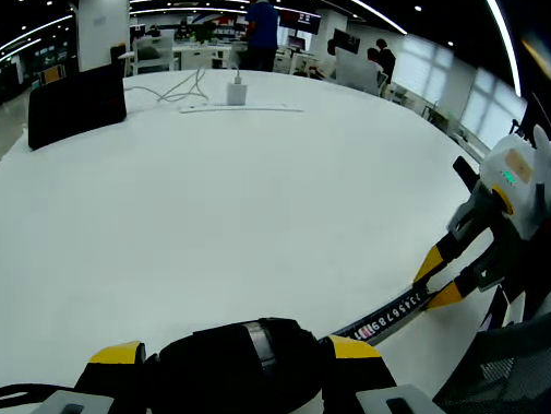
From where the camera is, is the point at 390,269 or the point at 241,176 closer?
the point at 390,269

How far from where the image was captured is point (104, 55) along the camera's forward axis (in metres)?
2.900

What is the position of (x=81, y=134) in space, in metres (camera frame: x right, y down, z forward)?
(-0.357, -0.149, 0.310)

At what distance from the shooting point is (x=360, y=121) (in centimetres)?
62.2

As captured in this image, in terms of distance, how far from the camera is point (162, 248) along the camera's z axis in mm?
185

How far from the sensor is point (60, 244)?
15.4 centimetres

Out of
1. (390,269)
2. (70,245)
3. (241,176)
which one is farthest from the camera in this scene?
(241,176)

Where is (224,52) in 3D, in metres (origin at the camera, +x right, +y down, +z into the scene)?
(-0.582, -2.011, 2.483)

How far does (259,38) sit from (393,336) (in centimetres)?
277.9

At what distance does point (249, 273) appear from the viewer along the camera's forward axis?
0.616ft

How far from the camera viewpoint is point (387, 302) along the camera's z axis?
19.4 cm

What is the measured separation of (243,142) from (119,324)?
30.5cm

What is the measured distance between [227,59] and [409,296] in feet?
10.383

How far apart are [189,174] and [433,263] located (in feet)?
0.985

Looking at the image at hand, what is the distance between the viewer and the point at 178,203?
0.755ft

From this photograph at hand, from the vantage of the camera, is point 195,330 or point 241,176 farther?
point 241,176

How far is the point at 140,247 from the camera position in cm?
18.0
